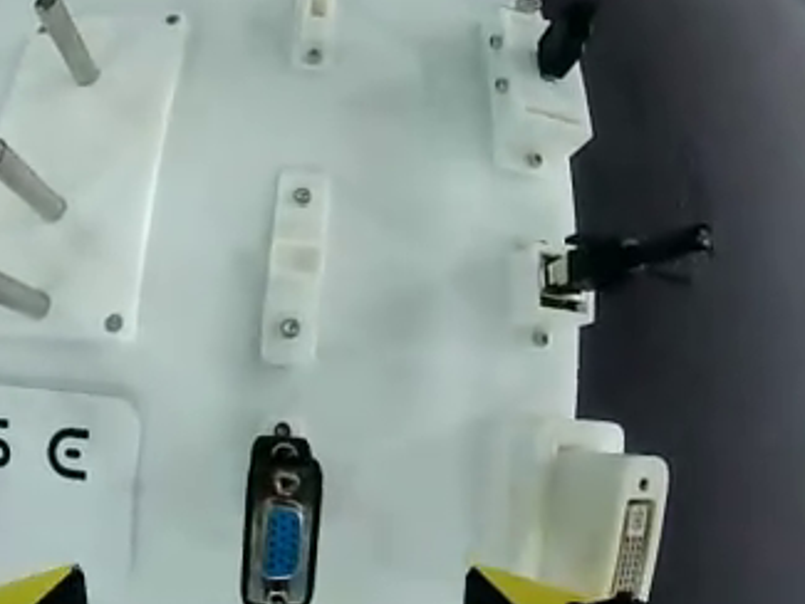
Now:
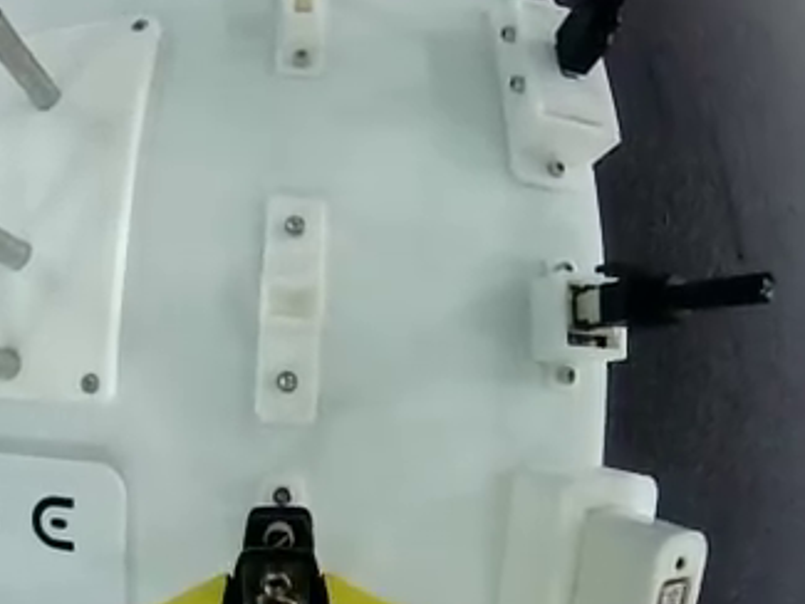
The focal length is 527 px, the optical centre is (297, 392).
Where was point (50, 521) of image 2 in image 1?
[65, 451]
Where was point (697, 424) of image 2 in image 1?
[666, 398]
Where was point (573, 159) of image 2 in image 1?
[550, 152]
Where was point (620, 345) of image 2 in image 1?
[589, 309]
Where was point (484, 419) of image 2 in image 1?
[465, 373]
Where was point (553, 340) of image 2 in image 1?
[528, 304]
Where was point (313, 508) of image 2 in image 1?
[310, 442]
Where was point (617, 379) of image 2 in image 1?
[588, 343]
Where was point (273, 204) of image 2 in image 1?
[284, 177]
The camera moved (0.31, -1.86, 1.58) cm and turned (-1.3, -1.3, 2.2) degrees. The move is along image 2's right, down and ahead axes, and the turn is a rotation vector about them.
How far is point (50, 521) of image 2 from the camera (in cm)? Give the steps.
In image 1: (65, 451)
Lens distortion: too large to triangulate
Estimated depth ≈ 13.0 cm
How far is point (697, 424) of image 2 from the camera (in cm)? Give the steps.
In image 1: (666, 398)
Lens distortion: too large to triangulate
Estimated depth ≈ 14.8 cm
